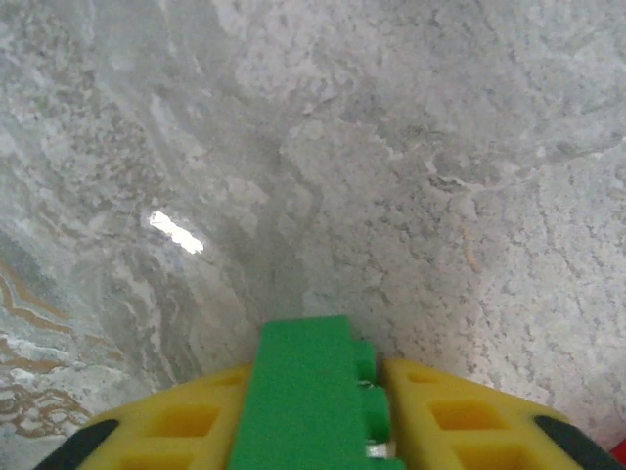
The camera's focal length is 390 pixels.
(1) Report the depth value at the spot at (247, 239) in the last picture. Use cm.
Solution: 8.4 centimetres
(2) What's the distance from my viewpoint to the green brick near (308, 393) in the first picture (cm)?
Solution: 6.6 centimetres
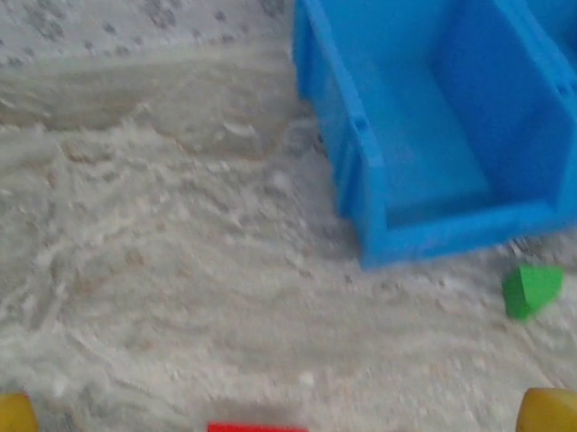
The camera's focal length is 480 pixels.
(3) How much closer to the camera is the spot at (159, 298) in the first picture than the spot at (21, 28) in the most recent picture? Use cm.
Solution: 39.7 centimetres
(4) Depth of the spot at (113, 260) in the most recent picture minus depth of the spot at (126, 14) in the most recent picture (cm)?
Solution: -10.7 centimetres
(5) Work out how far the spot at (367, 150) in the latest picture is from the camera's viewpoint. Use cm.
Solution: 30.6 centimetres
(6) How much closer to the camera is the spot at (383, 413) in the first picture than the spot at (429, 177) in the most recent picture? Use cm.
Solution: 36.1 centimetres
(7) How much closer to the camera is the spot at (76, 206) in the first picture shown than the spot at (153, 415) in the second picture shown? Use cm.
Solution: 24.4 centimetres
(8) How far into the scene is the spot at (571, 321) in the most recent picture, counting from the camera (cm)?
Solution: 36.9 centimetres
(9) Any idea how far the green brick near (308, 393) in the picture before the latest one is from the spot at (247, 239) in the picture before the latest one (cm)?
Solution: 3.5 centimetres
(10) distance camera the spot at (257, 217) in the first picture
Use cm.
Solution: 8.3 centimetres
